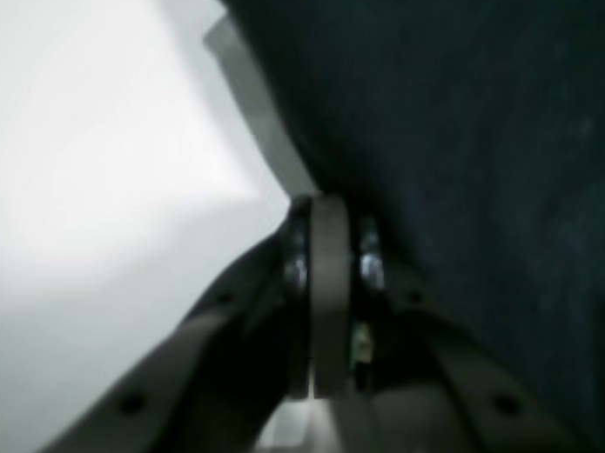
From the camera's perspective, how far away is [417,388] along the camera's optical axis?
7.5 centimetres

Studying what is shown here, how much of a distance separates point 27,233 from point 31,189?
12 millimetres

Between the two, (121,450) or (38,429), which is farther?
(38,429)

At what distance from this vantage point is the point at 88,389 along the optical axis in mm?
126

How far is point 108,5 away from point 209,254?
0.07 meters

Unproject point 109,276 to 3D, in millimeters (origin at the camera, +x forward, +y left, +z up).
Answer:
(127, 51, -13)

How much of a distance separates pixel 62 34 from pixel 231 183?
62mm

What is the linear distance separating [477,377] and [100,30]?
128mm

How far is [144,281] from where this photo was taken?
0.416 ft

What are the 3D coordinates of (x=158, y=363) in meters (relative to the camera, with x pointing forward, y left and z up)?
(0.072, 0.021, -0.020)

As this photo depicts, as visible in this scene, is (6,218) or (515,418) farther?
(6,218)

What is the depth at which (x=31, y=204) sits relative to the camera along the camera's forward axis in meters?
0.13

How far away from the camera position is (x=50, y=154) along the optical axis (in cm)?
13.0

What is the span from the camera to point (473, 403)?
0.06 m

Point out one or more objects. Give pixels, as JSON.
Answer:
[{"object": "T-shirt", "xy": [541, 129]}]

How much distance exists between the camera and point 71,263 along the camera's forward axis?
128 millimetres

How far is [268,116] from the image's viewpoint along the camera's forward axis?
0.13m
